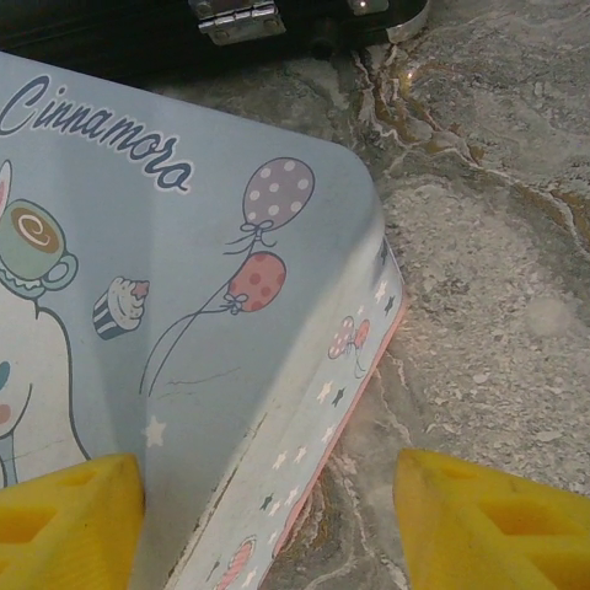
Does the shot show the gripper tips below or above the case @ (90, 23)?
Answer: The gripper tips appear below the case @ (90, 23) in the shot.
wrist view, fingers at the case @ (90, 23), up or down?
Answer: The answer is up.
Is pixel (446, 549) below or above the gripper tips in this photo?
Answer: In the photo, pixel (446, 549) is below the gripper tips.
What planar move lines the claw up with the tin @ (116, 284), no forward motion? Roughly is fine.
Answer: Go 0.03 metres left and 0.03 metres up.
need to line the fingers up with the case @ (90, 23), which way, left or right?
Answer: Confirmed: left.
